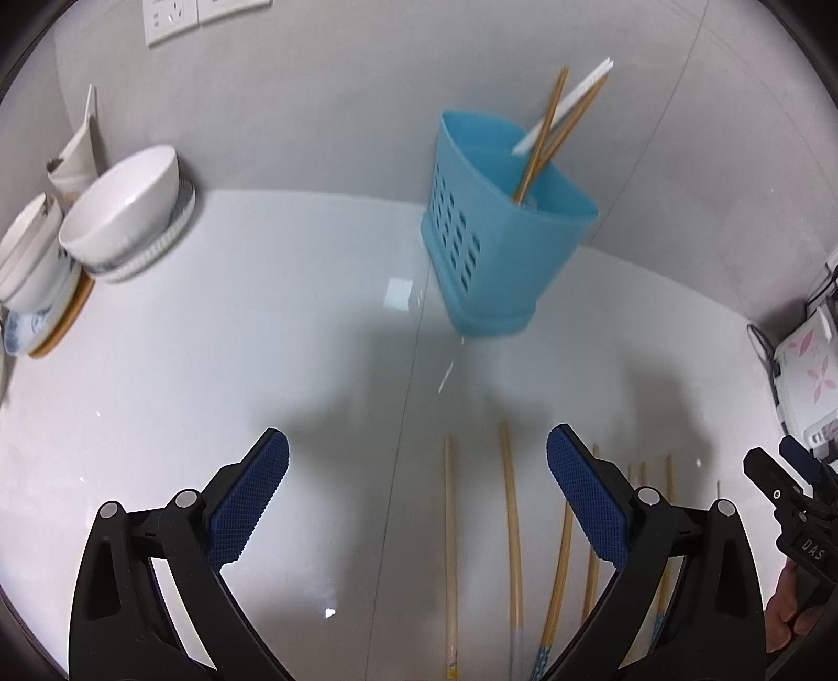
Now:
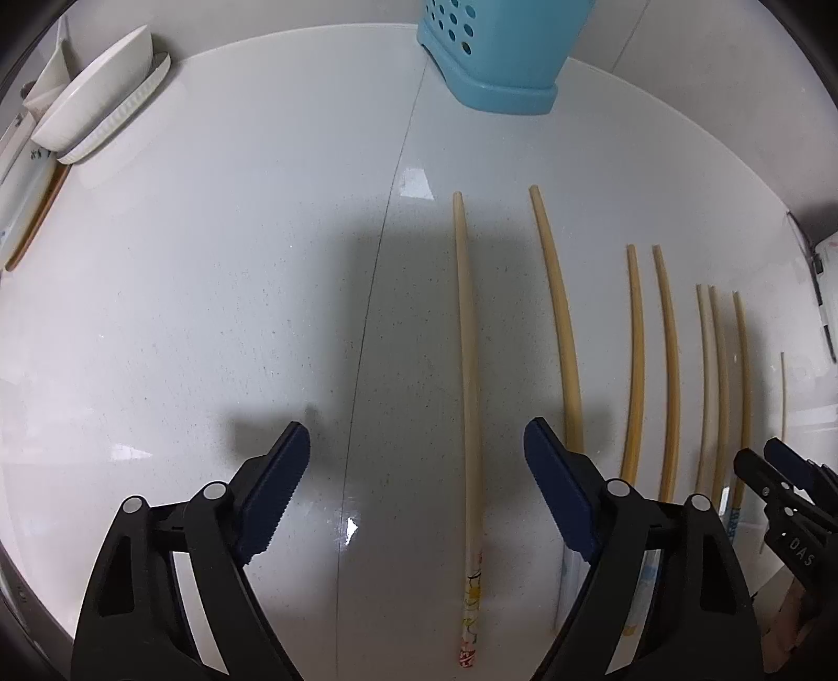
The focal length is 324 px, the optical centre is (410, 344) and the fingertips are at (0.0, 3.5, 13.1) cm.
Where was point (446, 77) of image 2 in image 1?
[444, 296]
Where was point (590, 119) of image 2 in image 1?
[562, 323]
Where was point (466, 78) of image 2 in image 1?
[461, 309]
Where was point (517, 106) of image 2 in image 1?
[501, 331]
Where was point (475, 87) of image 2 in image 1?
[466, 320]
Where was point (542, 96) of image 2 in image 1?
[522, 319]
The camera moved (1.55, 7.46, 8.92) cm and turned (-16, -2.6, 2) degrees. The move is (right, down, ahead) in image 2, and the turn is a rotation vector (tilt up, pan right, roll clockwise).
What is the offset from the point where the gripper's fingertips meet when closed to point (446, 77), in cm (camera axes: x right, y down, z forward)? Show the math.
Match in image 1: (444, 296)
Lens distortion: too large to triangulate
Depth ≈ 17.1 cm
Right of the camera ≈ 2.5 cm
Down from the camera ≈ -19.0 cm
From the fingertips = (right, down, depth) - fingertips = (2.5, -19.0, 17.1) - (0.0, 3.5, 13.1) = (2.5, -22.5, 4.0) cm
Between the fingers? no
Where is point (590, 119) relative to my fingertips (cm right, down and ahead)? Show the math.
Match in image 1: (562, 323)
Lens distortion: too large to triangulate
Depth ≈ 18.1 cm
Right of the camera ≈ 14.3 cm
Down from the camera ≈ -17.9 cm
From the fingertips = (right, down, depth) - fingertips = (14.3, -17.9, 18.1) - (0.0, 3.5, 13.1) = (14.3, -21.4, 5.0) cm
Between the fingers? no
